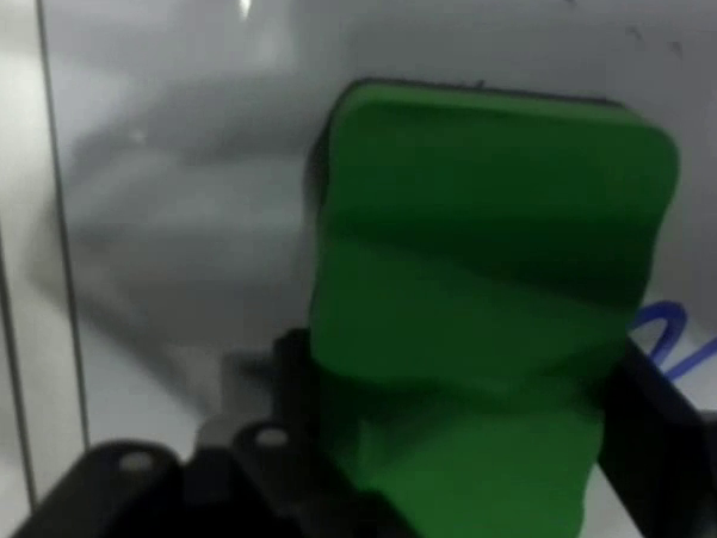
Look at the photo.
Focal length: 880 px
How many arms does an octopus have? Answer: An octopus has eight arms.
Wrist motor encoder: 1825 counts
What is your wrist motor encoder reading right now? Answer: My wrist motor encoder reads 1825 counts.
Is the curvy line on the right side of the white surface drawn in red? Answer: No, it's blue.
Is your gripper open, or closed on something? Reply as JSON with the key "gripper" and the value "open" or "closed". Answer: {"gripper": "closed"}
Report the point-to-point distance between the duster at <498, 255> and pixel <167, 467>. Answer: about 6.4 cm
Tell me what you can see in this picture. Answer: A green block with rounded corners, which looks like a whiteboard duster, sits between my black gripper fingers against a shiny white surface with some blue marking on it.
